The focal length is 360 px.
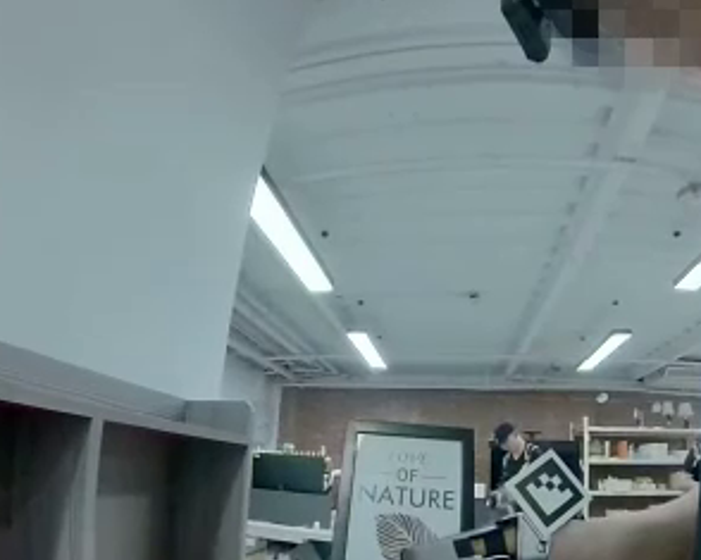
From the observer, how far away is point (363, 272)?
124.75 inches

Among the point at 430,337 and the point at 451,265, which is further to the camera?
the point at 430,337

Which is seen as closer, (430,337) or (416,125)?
(416,125)

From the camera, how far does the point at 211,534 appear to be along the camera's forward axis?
1.324 feet

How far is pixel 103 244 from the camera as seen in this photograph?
0.431 meters

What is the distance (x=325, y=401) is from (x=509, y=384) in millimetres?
2275

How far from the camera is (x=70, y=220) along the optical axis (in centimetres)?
38.5

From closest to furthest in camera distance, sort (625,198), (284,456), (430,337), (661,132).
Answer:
(661,132), (625,198), (284,456), (430,337)

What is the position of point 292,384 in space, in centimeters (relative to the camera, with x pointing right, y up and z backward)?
(-75.5, -128.7, -440.3)

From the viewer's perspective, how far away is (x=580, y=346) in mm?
3511

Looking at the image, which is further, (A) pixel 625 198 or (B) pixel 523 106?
(A) pixel 625 198

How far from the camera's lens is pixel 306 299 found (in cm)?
366.0

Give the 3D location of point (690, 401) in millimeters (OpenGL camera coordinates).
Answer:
(4202, -1146, -3210)

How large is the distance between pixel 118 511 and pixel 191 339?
28.9cm

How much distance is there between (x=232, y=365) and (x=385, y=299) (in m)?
2.098

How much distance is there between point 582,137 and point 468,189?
708 millimetres

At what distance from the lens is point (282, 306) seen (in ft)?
12.491

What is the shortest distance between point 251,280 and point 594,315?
3333mm

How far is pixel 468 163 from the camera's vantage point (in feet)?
5.866

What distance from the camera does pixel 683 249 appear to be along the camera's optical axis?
214.7cm

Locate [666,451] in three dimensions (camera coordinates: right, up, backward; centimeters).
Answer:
(363.1, -166.0, -289.9)

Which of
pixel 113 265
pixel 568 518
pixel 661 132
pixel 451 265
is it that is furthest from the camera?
pixel 451 265

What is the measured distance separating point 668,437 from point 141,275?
4.990 m
